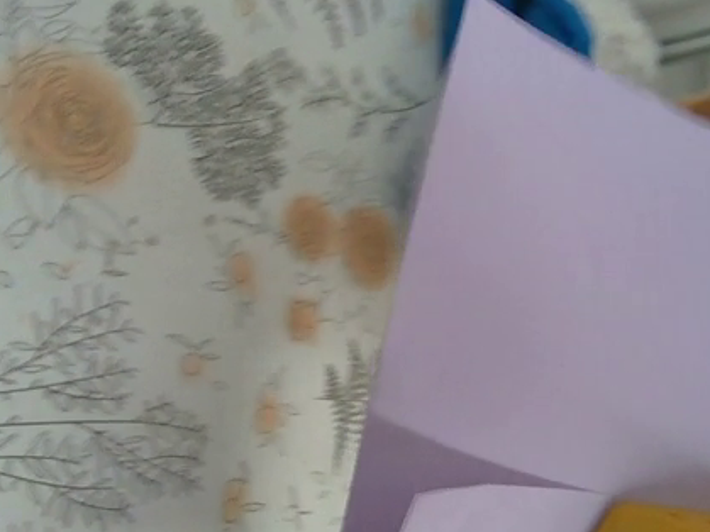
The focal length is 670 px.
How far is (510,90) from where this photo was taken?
0.158 meters

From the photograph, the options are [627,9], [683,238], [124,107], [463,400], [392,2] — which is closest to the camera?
[463,400]

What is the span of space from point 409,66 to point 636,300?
231 millimetres

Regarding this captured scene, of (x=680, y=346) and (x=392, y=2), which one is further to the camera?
(x=392, y=2)

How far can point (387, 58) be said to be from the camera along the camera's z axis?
34.1 centimetres

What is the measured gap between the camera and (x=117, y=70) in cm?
22.5

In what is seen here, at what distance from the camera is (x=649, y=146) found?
16.8 centimetres

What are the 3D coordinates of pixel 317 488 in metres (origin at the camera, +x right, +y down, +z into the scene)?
(-0.016, 0.096, 0.282)

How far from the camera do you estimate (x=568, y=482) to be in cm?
14.6

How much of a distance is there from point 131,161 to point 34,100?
0.111 feet

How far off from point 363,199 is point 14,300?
0.547 ft

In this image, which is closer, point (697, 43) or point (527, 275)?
point (527, 275)

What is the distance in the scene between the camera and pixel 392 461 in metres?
0.140

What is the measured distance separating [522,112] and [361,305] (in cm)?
16.8

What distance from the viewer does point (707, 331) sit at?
0.160 meters

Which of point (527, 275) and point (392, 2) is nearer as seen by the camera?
point (527, 275)

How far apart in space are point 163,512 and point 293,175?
5.58 inches

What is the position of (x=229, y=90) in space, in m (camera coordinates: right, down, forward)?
(-0.047, -0.066, 0.261)

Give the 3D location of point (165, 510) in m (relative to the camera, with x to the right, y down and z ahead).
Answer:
(-0.065, 0.084, 0.224)

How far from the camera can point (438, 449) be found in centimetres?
14.1

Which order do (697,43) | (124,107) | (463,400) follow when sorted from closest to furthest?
(463,400) → (124,107) → (697,43)

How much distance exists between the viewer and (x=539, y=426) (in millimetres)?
146

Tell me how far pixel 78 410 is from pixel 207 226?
7.9 centimetres
